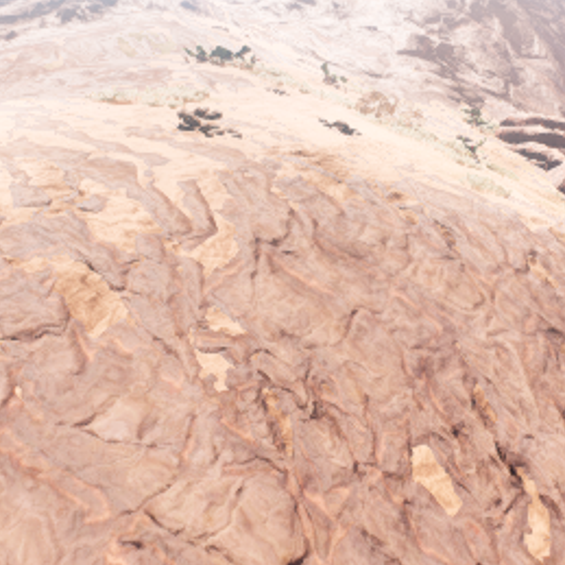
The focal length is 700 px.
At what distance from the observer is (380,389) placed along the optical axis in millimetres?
5350

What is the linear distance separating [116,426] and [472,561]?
225 centimetres

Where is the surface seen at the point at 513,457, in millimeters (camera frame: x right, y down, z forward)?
(1735, 1292, 5202)

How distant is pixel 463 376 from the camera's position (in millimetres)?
5741

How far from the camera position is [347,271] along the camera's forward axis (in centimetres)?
644

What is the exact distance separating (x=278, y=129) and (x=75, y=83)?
5.84 metres

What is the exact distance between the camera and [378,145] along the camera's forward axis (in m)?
10.2

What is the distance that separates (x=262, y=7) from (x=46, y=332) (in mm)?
26647

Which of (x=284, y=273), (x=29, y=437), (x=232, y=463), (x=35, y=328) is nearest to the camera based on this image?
(x=29, y=437)

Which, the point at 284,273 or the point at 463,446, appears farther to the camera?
the point at 284,273

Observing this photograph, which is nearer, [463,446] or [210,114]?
[463,446]

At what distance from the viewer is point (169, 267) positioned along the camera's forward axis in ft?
18.8

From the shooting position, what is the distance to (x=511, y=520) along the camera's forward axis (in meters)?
4.75

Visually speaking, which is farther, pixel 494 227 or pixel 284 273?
pixel 494 227

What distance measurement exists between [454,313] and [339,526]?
2655 mm

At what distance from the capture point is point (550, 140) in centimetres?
1763

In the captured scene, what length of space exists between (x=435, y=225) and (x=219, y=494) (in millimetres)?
4204

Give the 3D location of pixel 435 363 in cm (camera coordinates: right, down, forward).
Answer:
(127, 65, 575)

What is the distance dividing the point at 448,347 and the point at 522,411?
0.80 m

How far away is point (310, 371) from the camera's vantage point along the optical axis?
5.27m

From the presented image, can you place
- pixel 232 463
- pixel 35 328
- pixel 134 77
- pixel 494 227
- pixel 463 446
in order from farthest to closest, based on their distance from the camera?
pixel 134 77
pixel 494 227
pixel 463 446
pixel 35 328
pixel 232 463

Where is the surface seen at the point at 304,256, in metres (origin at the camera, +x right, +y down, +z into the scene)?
(0.23, -0.26, 6.44)

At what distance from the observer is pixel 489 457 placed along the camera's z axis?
5.14m
